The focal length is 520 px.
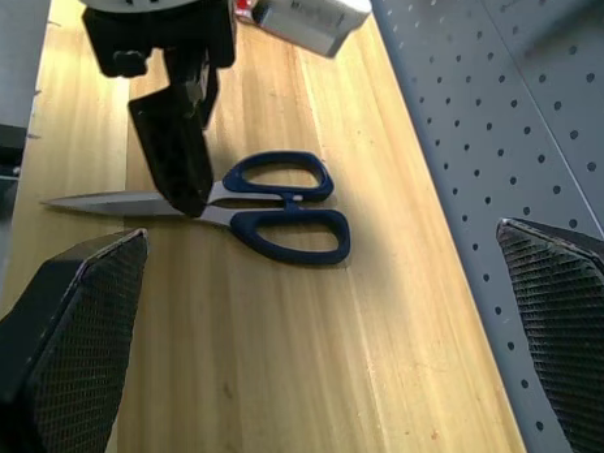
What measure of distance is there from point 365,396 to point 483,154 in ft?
0.646

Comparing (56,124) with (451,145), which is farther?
(451,145)

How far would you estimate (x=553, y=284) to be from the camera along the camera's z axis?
0.086m

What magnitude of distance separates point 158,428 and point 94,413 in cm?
17.6

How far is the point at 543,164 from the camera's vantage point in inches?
12.90

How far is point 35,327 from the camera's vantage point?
0.205 ft

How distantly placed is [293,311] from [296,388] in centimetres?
4.4

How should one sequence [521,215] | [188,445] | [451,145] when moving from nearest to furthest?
[188,445], [521,215], [451,145]

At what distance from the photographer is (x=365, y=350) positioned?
30.8 cm

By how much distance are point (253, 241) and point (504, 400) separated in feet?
0.634

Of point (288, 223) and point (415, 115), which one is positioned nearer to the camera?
point (288, 223)

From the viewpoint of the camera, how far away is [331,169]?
0.375 metres

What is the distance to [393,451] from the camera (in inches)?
11.07

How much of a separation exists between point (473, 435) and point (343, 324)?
0.333 feet

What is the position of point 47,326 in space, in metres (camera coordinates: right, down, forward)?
(-0.032, 0.012, 0.062)

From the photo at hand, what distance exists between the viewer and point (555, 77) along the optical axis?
12.68 inches

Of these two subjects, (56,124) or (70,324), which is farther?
(56,124)

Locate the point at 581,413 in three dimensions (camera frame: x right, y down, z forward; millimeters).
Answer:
(43, 29, 80)

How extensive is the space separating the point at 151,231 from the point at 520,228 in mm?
224

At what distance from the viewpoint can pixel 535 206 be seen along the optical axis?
33.4cm

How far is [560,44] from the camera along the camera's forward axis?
320 millimetres

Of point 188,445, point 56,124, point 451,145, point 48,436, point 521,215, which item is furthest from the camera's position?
point 451,145

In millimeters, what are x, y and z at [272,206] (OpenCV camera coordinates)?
(-19, -14, 335)
